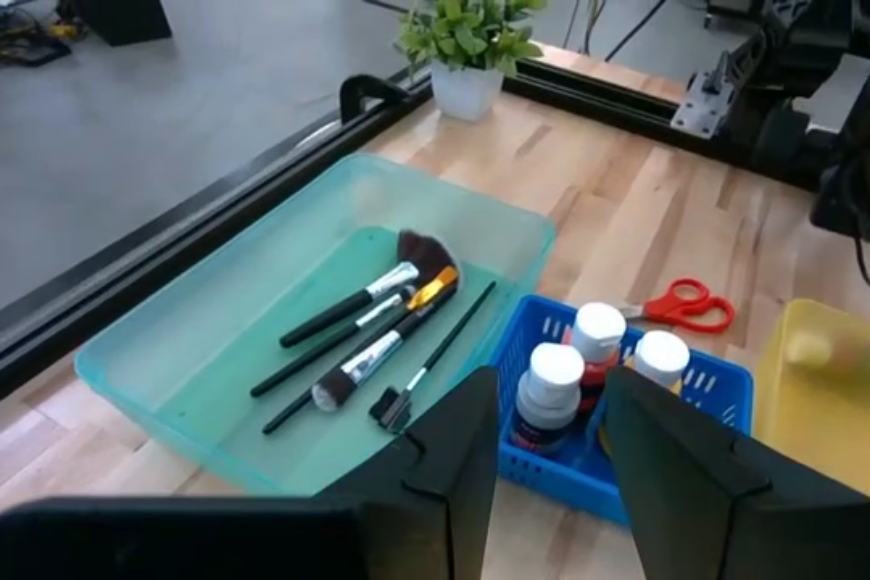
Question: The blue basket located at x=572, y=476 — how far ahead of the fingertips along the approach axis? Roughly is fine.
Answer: 0.12 meters

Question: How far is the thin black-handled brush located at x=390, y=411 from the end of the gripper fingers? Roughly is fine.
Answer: 0.25 meters

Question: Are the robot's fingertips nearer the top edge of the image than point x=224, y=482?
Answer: yes

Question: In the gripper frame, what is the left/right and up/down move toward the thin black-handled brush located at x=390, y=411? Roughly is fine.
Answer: 0.09 meters to the left, 0.13 meters down

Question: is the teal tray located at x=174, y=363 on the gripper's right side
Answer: no

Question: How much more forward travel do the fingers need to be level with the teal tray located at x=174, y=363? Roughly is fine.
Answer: 0.20 meters

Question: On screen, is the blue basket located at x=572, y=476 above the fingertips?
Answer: no

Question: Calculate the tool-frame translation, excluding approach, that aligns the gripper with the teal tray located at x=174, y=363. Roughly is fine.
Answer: 0.23 meters to the left, 0.10 meters down

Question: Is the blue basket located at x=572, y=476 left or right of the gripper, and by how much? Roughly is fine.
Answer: 0.02 meters to the right

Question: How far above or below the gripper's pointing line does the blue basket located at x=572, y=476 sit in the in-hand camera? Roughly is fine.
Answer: 0.12 meters down

